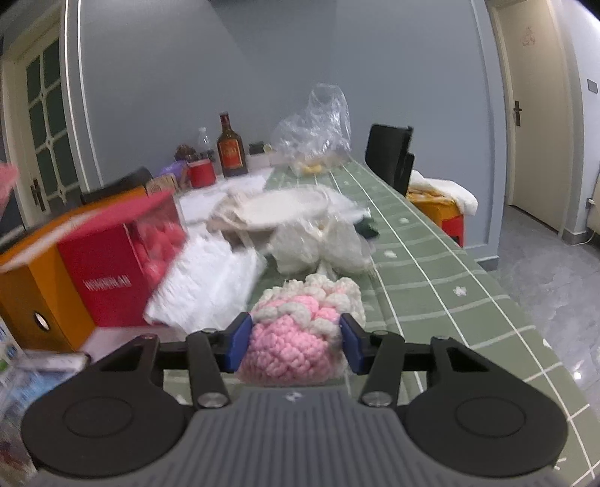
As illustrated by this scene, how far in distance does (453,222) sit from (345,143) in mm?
511

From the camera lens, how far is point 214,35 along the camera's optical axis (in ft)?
2.966

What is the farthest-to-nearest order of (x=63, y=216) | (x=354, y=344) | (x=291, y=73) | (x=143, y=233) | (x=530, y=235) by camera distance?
(x=530, y=235) > (x=291, y=73) > (x=63, y=216) > (x=143, y=233) > (x=354, y=344)

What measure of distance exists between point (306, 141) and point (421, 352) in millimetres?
771

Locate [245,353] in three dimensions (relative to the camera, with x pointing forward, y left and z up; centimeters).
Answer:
(11.9, 2.2, -4.6)

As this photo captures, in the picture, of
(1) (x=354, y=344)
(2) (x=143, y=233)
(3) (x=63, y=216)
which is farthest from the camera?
(3) (x=63, y=216)

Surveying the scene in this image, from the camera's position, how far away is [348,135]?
86.0cm

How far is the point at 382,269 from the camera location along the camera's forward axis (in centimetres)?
29.6

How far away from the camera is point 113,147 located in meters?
1.113

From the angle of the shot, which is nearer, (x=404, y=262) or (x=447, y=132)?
(x=404, y=262)

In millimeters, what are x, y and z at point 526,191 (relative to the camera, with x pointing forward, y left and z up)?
(1888, -2121, 556)

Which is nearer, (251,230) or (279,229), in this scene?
(279,229)

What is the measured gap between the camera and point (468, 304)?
0.712ft

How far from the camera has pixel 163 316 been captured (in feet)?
0.695

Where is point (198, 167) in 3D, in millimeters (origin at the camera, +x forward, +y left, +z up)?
(893, 333, 291)

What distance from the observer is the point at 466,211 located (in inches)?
35.91

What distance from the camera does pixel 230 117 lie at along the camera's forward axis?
42.39 inches

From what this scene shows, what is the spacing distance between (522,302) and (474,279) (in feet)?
4.323

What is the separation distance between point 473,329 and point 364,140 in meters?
1.082

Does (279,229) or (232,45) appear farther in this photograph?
(232,45)

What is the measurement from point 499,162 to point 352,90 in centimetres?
84.6

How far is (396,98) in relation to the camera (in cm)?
103.0

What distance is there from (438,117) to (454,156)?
0.207m
